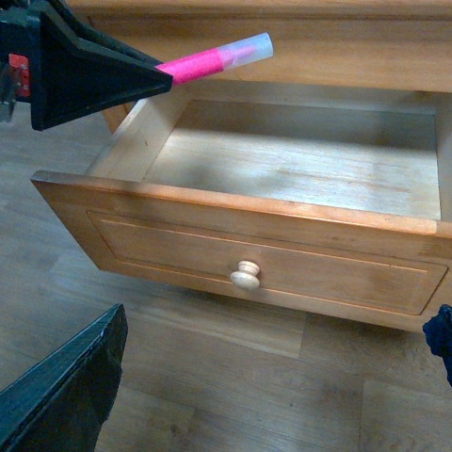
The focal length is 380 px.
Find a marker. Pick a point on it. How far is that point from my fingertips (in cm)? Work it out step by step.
Where the fingertips would meet: pixel (272, 314), depth ~ 10.0 cm
Marker: pixel (197, 64), depth ~ 24.2 cm
Ahead = object depth - fingertip depth = 24.2 - 10.0 = 14.2 cm
Right of the fingertips ~ -3.8 cm
Down from the fingertips ~ -13.0 cm
Total distance = sqrt(ahead**2 + right**2 + down**2) = sqrt(14.2**2 + (-3.8)**2 + (-13.0)**2) = 19.6 cm
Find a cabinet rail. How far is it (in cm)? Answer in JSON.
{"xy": [319, 37], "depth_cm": 31.2}
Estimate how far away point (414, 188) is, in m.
0.40
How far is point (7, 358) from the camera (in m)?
0.66
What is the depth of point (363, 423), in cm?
53.4
